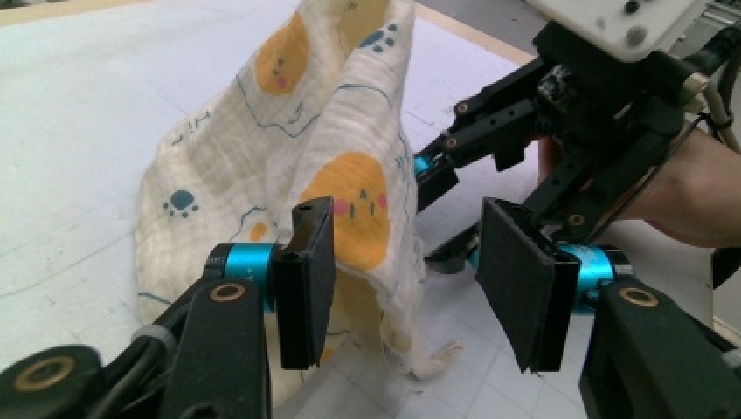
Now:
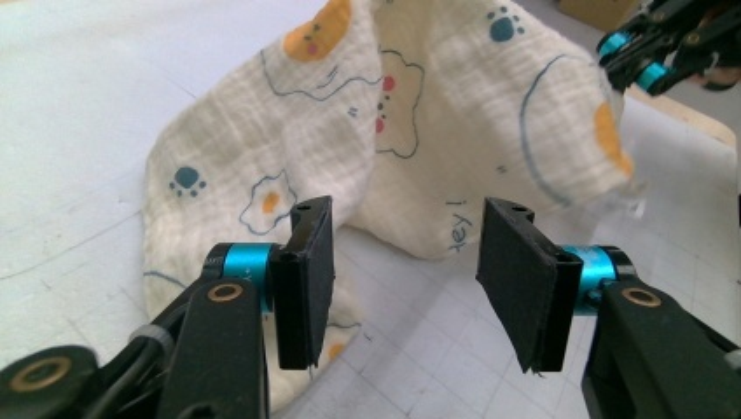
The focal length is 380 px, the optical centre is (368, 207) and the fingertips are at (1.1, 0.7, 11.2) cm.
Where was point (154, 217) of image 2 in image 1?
[145, 235]
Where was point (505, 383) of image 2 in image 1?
[487, 385]
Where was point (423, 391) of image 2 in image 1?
[409, 394]
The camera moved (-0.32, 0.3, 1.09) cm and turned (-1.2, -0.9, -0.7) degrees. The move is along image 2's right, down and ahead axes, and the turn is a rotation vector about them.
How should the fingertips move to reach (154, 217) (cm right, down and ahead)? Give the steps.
Same point in image 1: (145, 235)
Lens distortion: small
With the camera's turn undone = (145, 235) rotated by (1.2, 0.9, 0.7) degrees = (153, 224)
Parallax in y = 224 - 217 = 7 px, too small to triangulate
Estimated depth: about 17.5 cm
Right of the camera: about -10.0 cm
Down from the camera: about 0.4 cm
Offset = (right, down, depth) - fingertips = (-10.0, 0.4, 17.5) - (1.1, 0.7, 11.2) = (-11.1, -0.3, 6.3) cm
Between the fingers? no
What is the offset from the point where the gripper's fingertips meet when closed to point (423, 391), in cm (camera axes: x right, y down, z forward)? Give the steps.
Same point in image 1: (409, 394)
Lens distortion: small
With the camera's turn undone = (409, 394) rotated by (1.2, 0.9, 0.7) degrees = (412, 385)
Parallax in x = 412 - 423 = -11 px
Pixels from centre = 412 - 368 = 44 px
Depth = (focal length * move right - pixels from centre * move ahead) / parallax = (380 * (-0.32) - 44 * 1.09) / (-11) = (-121.6 - 47.96) / (-11) = -169.56 / (-11) = 15.4 cm
Right of the camera = (x - centre x) * depth / focal length = (423 - 368) * 15.4 / 380 = 2.2 cm
Down from the camera = (y - centre y) * depth / focal length = (391 - 207) * 15.4 / 380 = 7.5 cm
Offset = (right, down, depth) - fingertips = (2.2, 7.5, 15.4) - (1.1, 0.7, 11.2) = (1.1, 6.8, 4.2) cm
Between the fingers? no
